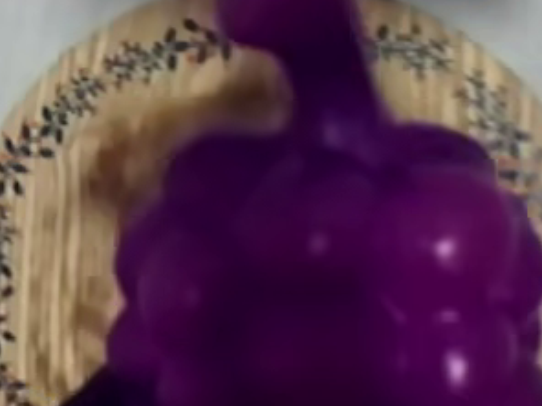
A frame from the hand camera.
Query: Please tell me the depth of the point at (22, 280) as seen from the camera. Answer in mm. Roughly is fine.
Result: approx. 328 mm
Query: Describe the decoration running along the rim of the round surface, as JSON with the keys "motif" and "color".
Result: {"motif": "leafy sprigs", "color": "dark"}
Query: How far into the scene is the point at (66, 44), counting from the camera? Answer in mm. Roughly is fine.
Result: approx. 317 mm
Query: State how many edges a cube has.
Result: 12 edges
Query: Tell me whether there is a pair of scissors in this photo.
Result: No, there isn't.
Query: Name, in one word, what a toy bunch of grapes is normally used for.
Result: Play
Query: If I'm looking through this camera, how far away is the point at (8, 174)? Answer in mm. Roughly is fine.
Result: approx. 323 mm
